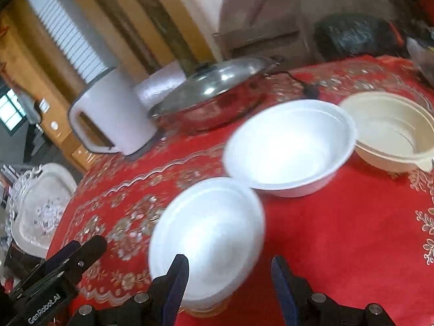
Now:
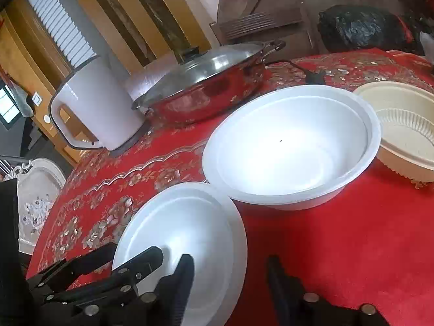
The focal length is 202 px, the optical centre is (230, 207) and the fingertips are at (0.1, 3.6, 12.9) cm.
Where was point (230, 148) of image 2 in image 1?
[244, 152]
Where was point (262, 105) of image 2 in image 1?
[268, 116]
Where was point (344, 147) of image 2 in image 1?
[332, 148]
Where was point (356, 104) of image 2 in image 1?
[341, 116]
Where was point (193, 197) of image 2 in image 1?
[220, 189]
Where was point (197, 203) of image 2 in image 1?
[223, 193]
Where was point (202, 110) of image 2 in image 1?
[214, 119]
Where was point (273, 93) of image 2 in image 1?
[276, 106]
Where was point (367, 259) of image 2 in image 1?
[352, 235]
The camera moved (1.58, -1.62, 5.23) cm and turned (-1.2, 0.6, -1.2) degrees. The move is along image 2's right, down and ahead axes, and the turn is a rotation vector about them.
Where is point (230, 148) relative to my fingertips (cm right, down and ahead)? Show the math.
Match in image 1: (244, 152)
Lens distortion: too large to triangulate
Depth ≈ 19.2 cm
Right of the camera ≈ 0.0 cm
Down from the camera ≈ -5.8 cm
Offset = (right, down, depth) − fingertips = (0.0, -5.8, 19.2) − (0.1, 3.6, 12.9) = (-0.1, -9.4, 6.3) cm
Between the fingers? no
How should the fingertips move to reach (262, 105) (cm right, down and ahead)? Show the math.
Match in image 1: (268, 116)
Lens distortion: too large to triangulate
Depth ≈ 19.7 cm
Right of the camera ≈ 3.5 cm
Down from the camera ≈ -11.0 cm
Offset = (right, down, depth) − fingertips = (3.5, -11.0, 19.7) − (0.1, 3.6, 12.9) = (3.4, -14.6, 6.8) cm
Between the fingers? no
